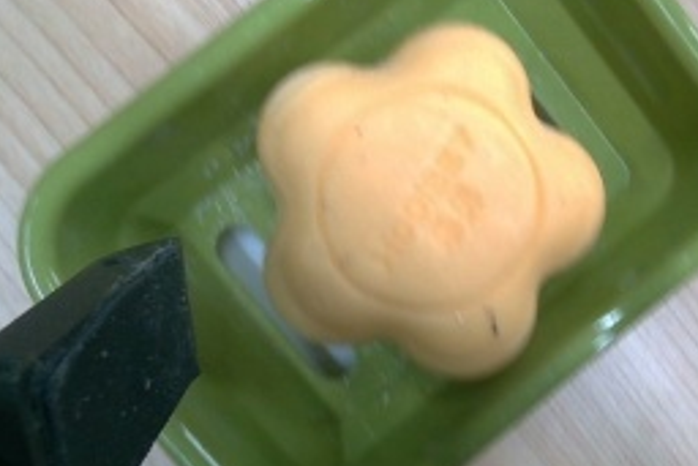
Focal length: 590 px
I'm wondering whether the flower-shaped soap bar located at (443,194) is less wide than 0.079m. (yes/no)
Yes
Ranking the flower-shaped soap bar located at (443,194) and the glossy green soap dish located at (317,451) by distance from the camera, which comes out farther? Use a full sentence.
Seen from the camera, of the flower-shaped soap bar located at (443,194) and the glossy green soap dish located at (317,451) the further one is the glossy green soap dish.
